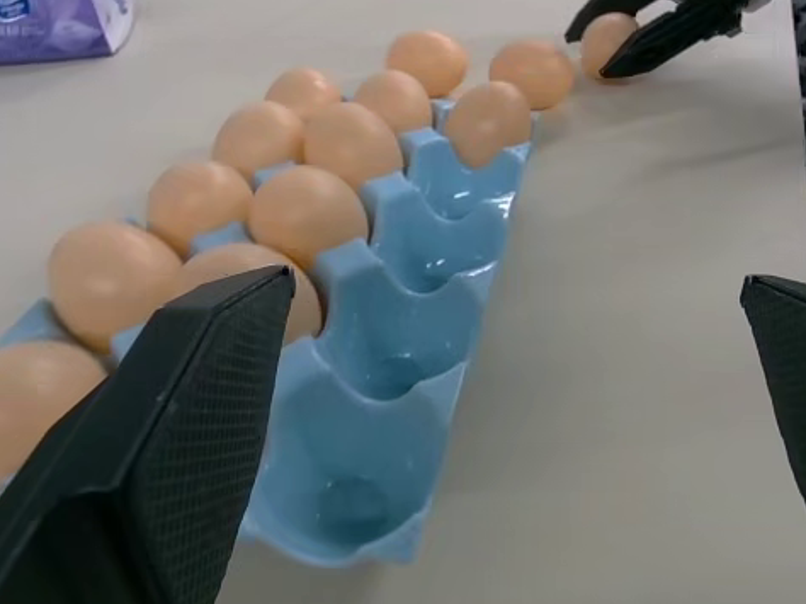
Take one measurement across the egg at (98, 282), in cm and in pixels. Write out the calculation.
Real size ≈ 3.7 cm
Edges: (62, 320), (148, 233)
Apparent size = √((148 - 62)² + (320 - 233)²) = 122 px
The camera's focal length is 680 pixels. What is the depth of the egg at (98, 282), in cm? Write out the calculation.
Distance from the camera = focal length · real size / apparent size = 680 · 3.7 / 122 = 20.6 cm
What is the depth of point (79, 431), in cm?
6.1
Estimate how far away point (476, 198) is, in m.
0.282
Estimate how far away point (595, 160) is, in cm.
35.1
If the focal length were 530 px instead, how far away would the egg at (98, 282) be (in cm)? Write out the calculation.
Distance from the camera = focal length · real size / apparent size = 530 · 3.7 / 122 = 16.1 cm
